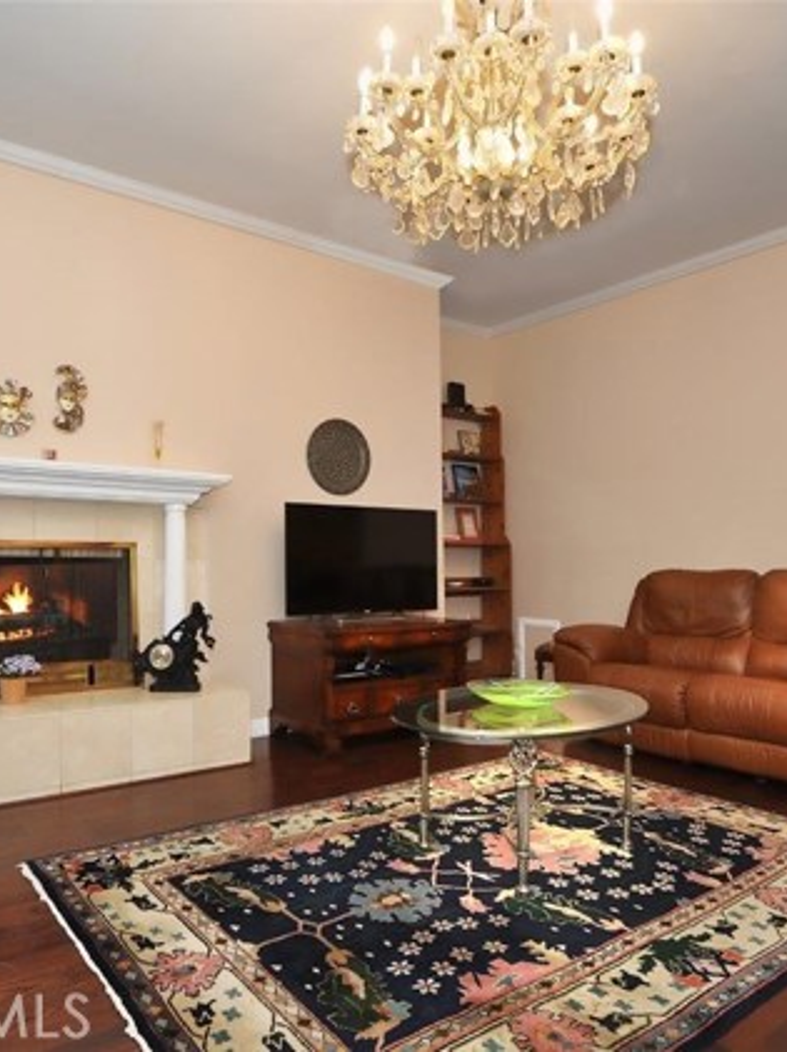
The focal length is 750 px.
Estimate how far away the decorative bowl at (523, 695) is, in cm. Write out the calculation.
Edge pixels: (469, 690), (568, 690)
Real span ≈ 34.4 cm
Span in the image = 568 − 469 = 99 px
Distance from the camera = focal length × real span / span in the image = 750 × 34.4 / 99 = 260.6 cm
